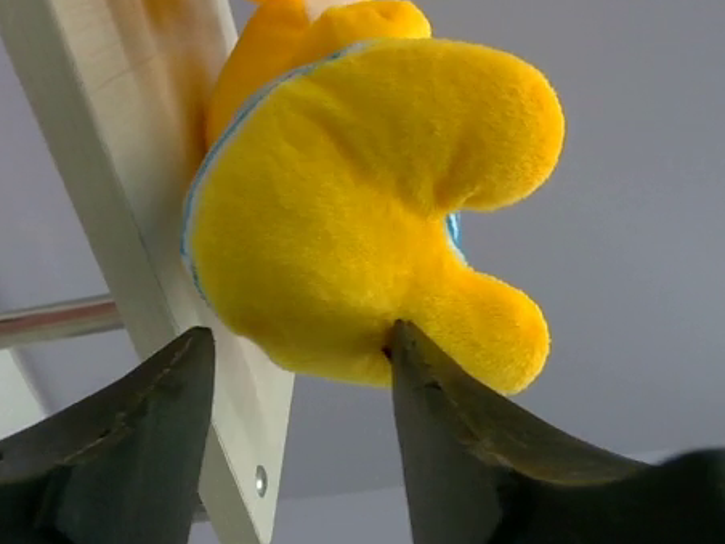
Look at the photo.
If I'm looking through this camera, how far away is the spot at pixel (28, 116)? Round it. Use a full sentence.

In this image, the depth of the spot at pixel (28, 116) is roughly 51cm.

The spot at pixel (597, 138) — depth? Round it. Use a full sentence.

The spot at pixel (597, 138) sits 54cm from the camera.

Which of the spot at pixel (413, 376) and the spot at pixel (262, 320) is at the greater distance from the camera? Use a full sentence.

Seen from the camera, of the spot at pixel (413, 376) and the spot at pixel (262, 320) the further one is the spot at pixel (262, 320).

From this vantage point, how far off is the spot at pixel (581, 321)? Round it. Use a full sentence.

The z-distance from the camera to the spot at pixel (581, 321) is 62cm.

